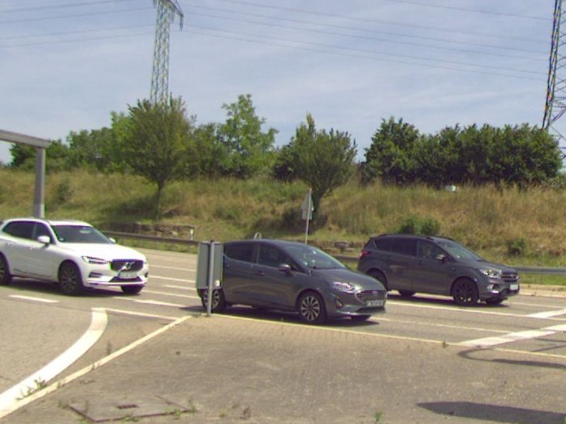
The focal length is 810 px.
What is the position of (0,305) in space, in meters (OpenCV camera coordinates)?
(-5.43, 1.76, 16.24)

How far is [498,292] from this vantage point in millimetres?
19179

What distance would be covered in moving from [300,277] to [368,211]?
1255 inches

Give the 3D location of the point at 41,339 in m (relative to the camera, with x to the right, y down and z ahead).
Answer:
(-3.37, 1.74, 11.74)

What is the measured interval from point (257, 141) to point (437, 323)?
43.4 m

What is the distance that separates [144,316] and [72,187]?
1887 inches

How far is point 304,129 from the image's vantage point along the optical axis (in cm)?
4688

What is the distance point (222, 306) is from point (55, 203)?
4678 cm

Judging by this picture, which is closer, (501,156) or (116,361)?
(116,361)

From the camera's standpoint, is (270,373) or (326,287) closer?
(270,373)

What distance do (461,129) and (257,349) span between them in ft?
132

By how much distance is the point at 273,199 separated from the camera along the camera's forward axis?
168ft

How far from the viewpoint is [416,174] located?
158 feet

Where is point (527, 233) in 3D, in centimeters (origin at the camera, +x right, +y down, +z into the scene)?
(1240, 101, 3981)

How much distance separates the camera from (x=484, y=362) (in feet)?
29.2

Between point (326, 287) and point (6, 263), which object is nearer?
point (326, 287)

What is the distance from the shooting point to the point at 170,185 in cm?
5728

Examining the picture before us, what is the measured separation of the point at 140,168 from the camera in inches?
2050

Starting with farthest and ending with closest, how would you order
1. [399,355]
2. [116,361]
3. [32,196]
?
[32,196] → [399,355] → [116,361]

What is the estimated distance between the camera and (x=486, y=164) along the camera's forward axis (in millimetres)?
45615

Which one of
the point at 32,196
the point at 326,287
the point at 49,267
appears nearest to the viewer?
the point at 326,287

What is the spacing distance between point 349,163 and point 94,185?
22.9m

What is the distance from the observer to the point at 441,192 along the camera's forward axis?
45650 millimetres
